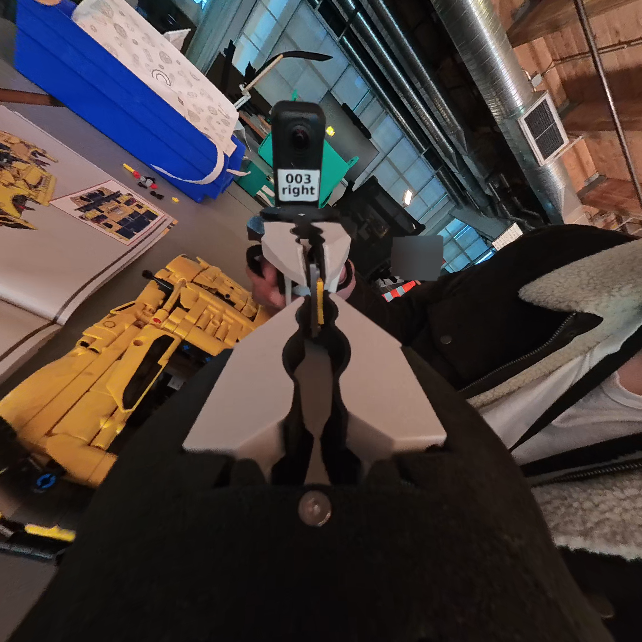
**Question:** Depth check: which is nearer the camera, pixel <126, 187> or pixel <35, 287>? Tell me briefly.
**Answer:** The nearer one is pixel <35, 287>.

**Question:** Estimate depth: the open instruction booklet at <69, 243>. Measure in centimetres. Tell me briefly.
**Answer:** The camera is 23.2 cm from the open instruction booklet at <69, 243>.

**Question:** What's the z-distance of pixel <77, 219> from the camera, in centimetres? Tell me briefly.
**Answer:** It's about 26.2 cm away.

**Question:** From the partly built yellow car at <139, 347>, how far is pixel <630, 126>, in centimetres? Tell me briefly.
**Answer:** Approximately 458.5 cm.

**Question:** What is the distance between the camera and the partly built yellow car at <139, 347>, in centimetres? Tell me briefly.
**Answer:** Depth: 16.2 cm.

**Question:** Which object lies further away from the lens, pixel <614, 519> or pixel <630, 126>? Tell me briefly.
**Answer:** pixel <630, 126>

